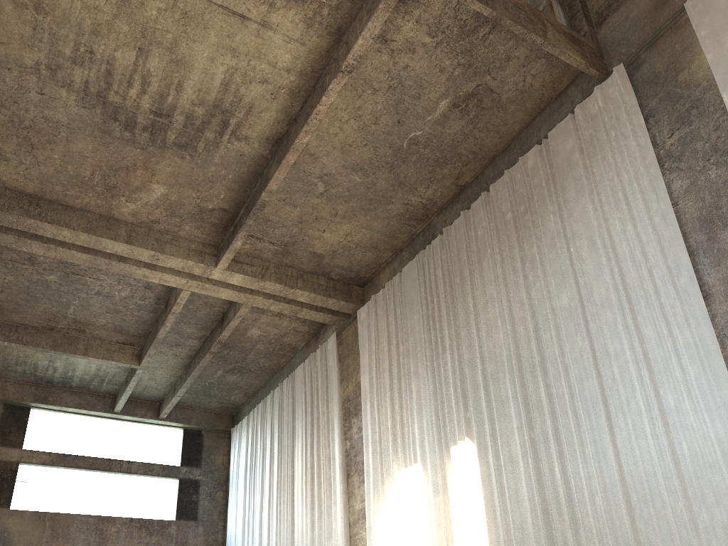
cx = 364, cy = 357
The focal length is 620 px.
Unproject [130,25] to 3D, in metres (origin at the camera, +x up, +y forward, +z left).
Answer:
(4.68, 8.80, 3.29)

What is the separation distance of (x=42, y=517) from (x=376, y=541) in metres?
11.3

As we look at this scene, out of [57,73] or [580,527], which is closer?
[580,527]

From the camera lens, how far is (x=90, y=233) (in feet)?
39.6

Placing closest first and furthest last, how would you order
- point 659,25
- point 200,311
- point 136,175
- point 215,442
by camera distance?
point 659,25 → point 136,175 → point 200,311 → point 215,442

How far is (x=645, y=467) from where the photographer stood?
732cm

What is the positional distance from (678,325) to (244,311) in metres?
9.96

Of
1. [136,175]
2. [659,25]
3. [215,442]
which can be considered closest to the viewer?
[659,25]

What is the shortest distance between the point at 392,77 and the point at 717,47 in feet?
14.6

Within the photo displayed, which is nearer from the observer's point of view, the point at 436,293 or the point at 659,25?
the point at 659,25

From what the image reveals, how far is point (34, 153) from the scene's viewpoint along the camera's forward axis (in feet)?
35.6

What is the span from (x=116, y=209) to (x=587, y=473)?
32.2 feet

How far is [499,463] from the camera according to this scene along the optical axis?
9575mm

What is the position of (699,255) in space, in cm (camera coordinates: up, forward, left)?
(121, 744, -400)

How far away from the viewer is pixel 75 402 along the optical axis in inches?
770

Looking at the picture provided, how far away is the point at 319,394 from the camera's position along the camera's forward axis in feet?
51.7

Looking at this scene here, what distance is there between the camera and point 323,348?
52.5 feet

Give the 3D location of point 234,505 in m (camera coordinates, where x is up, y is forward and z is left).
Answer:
(-4.65, 19.67, 4.09)

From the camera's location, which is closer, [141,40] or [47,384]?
[141,40]

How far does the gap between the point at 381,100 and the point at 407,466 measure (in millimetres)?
6436

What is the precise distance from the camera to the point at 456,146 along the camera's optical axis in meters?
11.1

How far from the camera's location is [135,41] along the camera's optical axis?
9027 millimetres

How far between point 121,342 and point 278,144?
863 cm
